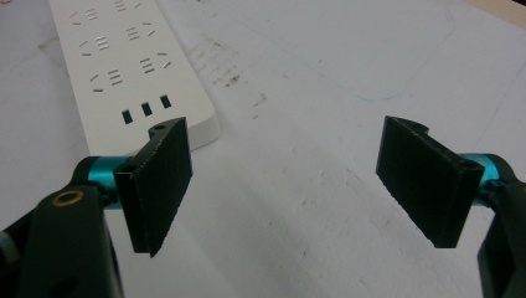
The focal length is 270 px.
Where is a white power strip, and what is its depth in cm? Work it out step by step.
Pixel: (138, 88)
Opposite edges: (73, 87), (185, 57)
Size in the image = √((185 − 73)² + (87 − 57)²) = 116 px
Physical size ≈ 8.5 cm
Depth = focal length × physical size ÷ size in the image = 270 × 8.5 ÷ 116 = 19.8 cm
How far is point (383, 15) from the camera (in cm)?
29.0
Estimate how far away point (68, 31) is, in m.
0.228
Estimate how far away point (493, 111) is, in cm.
23.0
